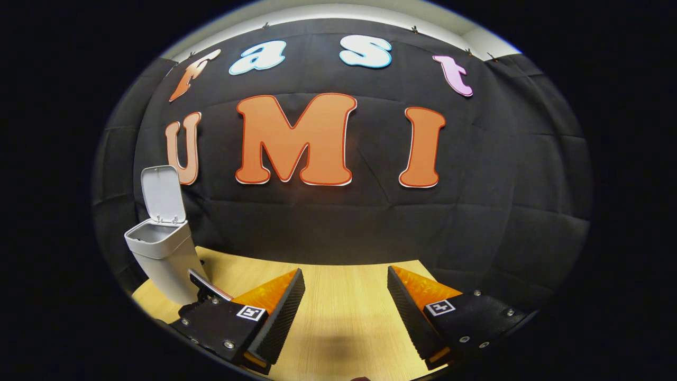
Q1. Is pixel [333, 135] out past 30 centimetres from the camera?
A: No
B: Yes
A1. B

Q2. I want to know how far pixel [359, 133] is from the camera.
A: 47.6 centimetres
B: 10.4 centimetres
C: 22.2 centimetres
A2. A

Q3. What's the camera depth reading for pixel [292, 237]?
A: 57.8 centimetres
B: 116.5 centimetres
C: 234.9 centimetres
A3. A

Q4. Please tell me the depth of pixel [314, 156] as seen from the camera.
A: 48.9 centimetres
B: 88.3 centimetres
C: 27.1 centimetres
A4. A

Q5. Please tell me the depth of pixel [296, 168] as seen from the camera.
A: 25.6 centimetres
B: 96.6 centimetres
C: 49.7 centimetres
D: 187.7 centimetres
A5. C

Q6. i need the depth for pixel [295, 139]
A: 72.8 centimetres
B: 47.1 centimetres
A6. B

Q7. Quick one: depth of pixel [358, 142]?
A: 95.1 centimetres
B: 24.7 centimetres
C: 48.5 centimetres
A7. C

